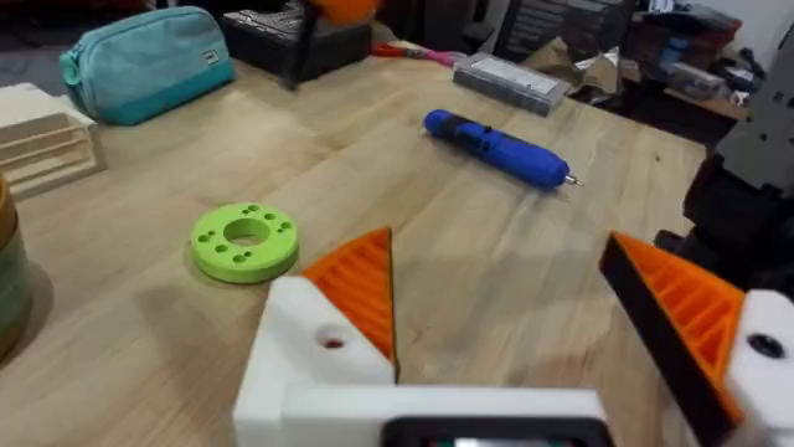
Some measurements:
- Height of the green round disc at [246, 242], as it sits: 2.1cm.
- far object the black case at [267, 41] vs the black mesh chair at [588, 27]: The black mesh chair.
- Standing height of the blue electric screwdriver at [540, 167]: 4.2cm.
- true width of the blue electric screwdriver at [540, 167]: 4.5cm.
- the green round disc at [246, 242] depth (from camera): 40.3cm.
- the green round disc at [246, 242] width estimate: 8.5cm.
